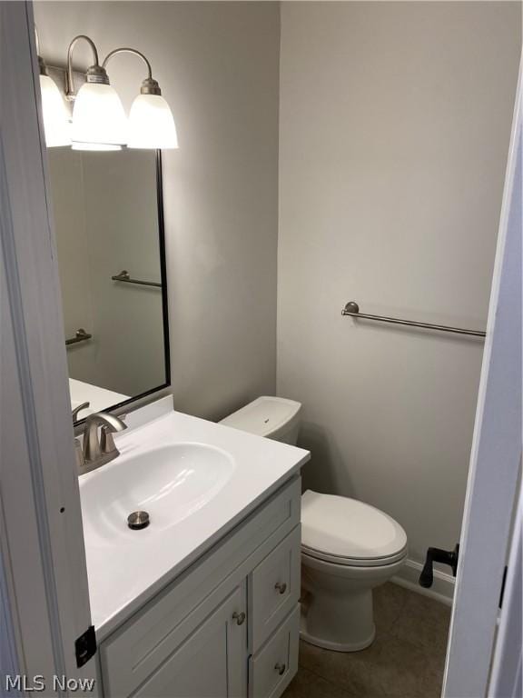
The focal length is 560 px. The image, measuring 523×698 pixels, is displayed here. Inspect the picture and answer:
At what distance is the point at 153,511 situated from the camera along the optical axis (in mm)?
1451

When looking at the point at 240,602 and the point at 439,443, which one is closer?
the point at 240,602

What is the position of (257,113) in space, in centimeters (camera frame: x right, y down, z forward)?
(-1, -85, 201)

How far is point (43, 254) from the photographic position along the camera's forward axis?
2.08 feet

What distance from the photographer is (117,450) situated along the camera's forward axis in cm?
153

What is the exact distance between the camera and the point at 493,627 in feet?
1.87

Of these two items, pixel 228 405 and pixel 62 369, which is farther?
pixel 228 405

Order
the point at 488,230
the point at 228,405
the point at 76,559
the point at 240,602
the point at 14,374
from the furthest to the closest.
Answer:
the point at 228,405
the point at 488,230
the point at 240,602
the point at 76,559
the point at 14,374

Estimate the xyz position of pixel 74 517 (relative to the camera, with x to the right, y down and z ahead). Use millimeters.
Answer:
(-257, 232, 765)

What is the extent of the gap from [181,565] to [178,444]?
50cm

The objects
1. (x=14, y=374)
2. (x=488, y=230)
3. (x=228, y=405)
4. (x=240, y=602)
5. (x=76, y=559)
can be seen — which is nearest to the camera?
(x=14, y=374)

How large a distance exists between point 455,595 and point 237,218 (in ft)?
5.23

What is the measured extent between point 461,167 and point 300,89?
2.22 feet

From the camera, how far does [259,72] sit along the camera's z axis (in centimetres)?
197

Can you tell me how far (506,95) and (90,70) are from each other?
1217 mm

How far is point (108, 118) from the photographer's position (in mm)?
1377

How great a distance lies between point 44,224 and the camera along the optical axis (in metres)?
0.63

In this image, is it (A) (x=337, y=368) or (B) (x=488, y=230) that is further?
(A) (x=337, y=368)

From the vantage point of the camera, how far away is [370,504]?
2297 mm

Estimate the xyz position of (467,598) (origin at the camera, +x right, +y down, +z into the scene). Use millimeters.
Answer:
(219, 266, 593)

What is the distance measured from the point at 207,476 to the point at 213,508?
252 mm

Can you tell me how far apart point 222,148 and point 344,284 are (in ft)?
2.20

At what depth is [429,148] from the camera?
1.85 m
